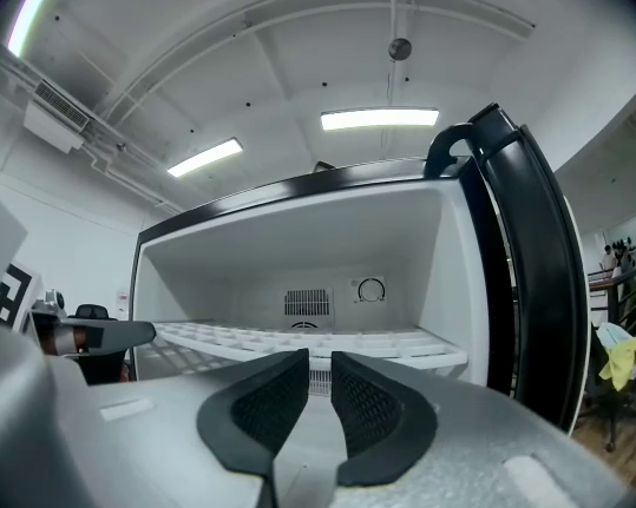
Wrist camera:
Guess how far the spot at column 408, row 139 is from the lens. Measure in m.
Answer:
2.606 m or so.
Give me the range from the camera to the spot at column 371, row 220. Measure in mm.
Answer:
Depth: 144 mm.
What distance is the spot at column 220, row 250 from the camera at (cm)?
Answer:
20.0 cm.
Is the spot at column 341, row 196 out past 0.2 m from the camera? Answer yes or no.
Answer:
No.
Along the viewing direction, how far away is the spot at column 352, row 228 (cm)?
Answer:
Roughly 15.8 cm.
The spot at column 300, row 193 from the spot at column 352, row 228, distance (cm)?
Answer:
Roughly 5.7 cm in a straight line.
